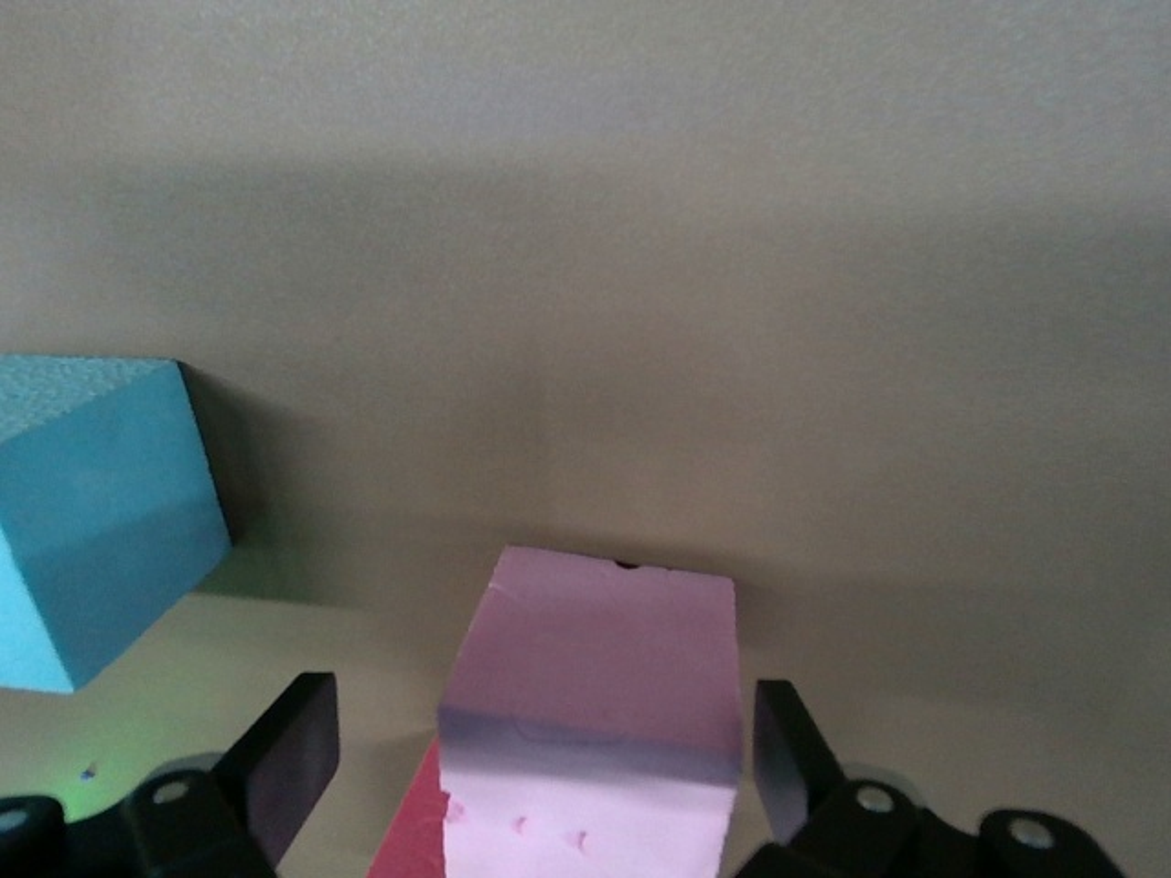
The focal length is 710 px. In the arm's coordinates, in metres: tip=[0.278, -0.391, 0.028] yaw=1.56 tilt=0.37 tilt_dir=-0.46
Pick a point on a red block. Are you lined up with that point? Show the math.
Red block: pixel (414, 833)
Spot straight below the gripper: (546, 714)
Offset right in the image ≈ -0.040 m
Offset up in the image ≈ -0.053 m
Image right, in the arm's axes = (cos(yaw), sin(yaw)) = (cos(1.56), sin(1.56)) = (0.011, 1.000)
Image up, in the arm's axes = (-sin(yaw), cos(yaw)) = (-1.000, 0.011)
Move = offset right × image right + offset up × image up = -0.040 × (0.011, 1.000) + (-0.053) × (-1.000, 0.011) = (0.053, -0.041) m
New position = tip + move = (0.278, -0.391) + (0.053, -0.041) = (0.331, -0.432) m
Length of the move = √(0.053² + (-0.041)²) = 0.067 m
Lined up (within 0.02 m)? 0.067 ≥ 0.02, so no
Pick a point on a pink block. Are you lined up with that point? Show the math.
Pink block: pixel (597, 716)
Spot straight below the gripper: (546, 714)
Offset right in the image ≈ 0.015 m
Offset up in the image ≈ 0.018 m
Image right, in the arm's axes = (cos(yaw), sin(yaw)) = (cos(1.56), sin(1.56)) = (0.011, 1.000)
Image up, in the arm's axes = (-sin(yaw), cos(yaw)) = (-1.000, 0.011)
Move = offset right × image right + offset up × image up = 0.015 × (0.011, 1.000) + 0.018 × (-1.000, 0.011) = (-0.018, 0.015) m
New position = tip + move = (0.278, -0.391) + (-0.018, 0.015) = (0.260, -0.376) m
Length of the move = √((-0.018)² + 0.015²) = 0.023 m
Lined up (within 0.02 m)? 0.023 ≥ 0.02, so no
